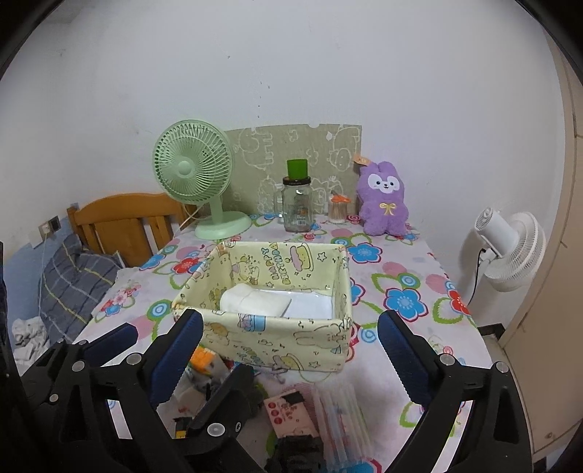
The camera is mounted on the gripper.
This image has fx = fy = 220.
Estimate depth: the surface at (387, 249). approximately 0.488 m
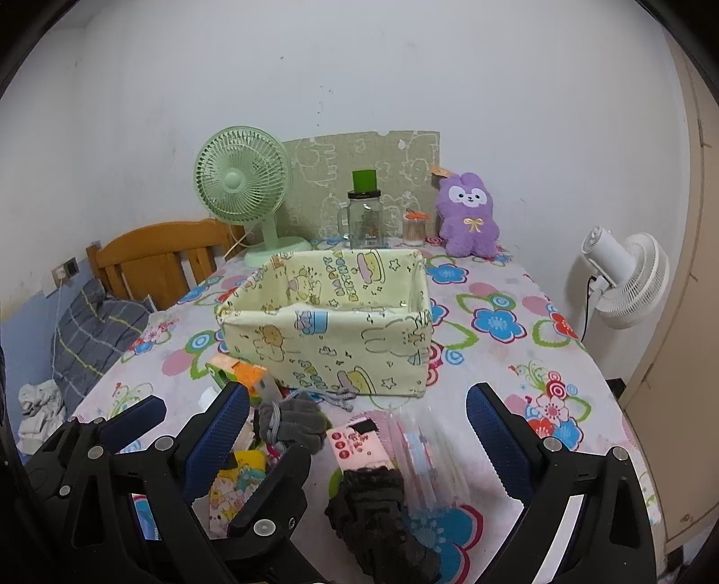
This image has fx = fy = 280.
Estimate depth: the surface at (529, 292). approximately 0.417 m
